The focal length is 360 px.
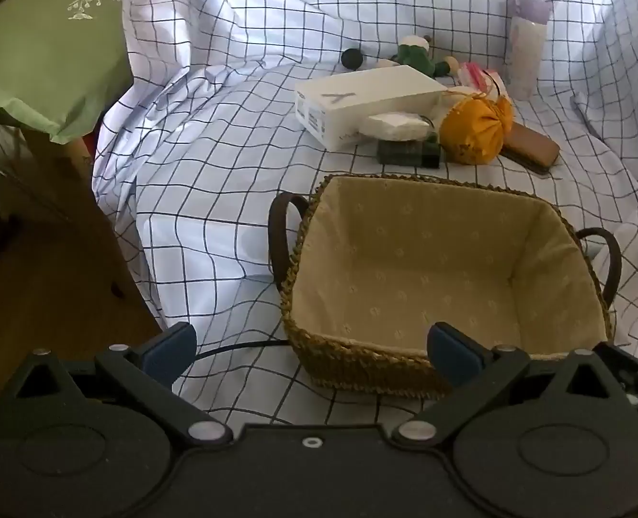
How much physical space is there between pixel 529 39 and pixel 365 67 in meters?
0.288

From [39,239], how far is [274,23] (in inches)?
53.37

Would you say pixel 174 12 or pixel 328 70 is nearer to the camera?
pixel 174 12

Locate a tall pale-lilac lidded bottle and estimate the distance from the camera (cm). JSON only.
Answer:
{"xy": [526, 45], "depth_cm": 41.9}

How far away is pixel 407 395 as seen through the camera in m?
0.243

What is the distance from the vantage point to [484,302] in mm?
316

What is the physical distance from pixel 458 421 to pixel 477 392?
0.036 feet

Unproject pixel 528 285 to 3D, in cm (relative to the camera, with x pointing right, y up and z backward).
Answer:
(19.9, -2.7, -29.9)

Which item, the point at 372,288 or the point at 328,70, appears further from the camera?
the point at 328,70

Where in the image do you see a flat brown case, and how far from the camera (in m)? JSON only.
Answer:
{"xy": [531, 148], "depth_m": 0.360}

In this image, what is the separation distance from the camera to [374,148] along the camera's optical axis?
39.5cm

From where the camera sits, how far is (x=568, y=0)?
37.6 cm

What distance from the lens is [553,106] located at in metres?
0.477

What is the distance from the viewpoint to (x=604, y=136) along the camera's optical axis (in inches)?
14.99

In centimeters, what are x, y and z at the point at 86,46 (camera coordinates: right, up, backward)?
(-28.4, 25.6, -31.0)

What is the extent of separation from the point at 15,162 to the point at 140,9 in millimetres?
927

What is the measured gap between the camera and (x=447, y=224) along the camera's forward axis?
0.320 meters

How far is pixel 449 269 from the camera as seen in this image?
0.341 meters
